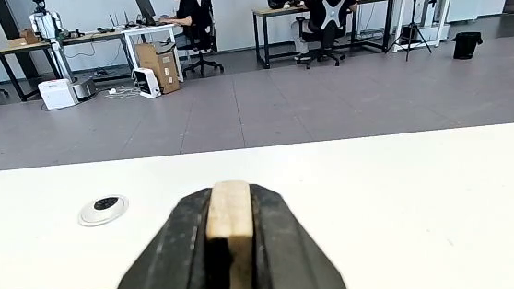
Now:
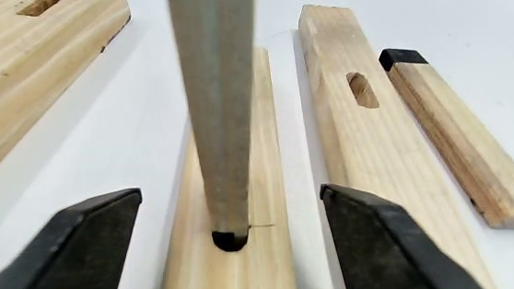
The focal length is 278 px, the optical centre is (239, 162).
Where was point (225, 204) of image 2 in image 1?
out of view
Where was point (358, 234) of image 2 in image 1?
on the gripper
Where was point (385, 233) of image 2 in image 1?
on the gripper
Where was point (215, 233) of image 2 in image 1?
out of view
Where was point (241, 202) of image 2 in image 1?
out of view
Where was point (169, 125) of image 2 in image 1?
out of view
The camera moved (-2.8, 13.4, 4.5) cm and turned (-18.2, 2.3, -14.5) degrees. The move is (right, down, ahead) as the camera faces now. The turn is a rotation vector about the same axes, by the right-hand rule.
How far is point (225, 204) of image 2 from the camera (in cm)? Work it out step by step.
Same point in image 1: out of view, so can't triangulate
Depth ≈ 7.5 cm
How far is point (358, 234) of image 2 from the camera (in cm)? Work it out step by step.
Same point in image 1: it moves with the camera, so can't triangulate
Depth ≈ 7.5 cm
